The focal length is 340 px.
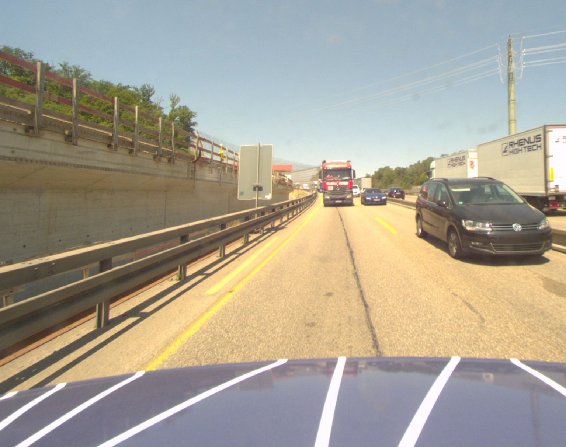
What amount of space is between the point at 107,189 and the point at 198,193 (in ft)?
27.7

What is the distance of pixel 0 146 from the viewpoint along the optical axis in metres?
8.04

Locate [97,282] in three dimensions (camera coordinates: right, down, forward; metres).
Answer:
(-2.10, 0.66, 4.52)

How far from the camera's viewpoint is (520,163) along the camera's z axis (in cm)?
1444

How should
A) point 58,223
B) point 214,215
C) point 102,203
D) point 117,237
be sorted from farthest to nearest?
point 214,215 > point 117,237 > point 102,203 > point 58,223

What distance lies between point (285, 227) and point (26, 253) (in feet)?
27.5

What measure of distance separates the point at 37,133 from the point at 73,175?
1704mm

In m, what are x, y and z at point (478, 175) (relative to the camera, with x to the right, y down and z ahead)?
(12.60, -2.98, 19.43)

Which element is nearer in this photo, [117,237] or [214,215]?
[117,237]

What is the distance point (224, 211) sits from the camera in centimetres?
2592

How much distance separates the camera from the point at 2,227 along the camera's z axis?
9.48 m

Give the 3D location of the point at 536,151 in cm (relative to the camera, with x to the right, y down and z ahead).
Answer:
(1141, -315, 1300)

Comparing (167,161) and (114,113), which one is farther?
(167,161)

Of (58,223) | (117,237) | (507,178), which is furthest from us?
(507,178)

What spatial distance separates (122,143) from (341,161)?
66.9ft

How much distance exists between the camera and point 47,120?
29.3 ft

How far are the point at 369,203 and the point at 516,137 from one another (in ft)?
51.6

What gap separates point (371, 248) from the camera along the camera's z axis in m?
8.80

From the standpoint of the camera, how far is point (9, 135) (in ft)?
26.9

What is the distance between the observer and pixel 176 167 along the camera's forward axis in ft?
51.3

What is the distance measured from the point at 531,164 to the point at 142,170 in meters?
16.4

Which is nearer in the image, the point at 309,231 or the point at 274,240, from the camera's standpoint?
the point at 274,240

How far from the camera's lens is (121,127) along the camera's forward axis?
38.0ft
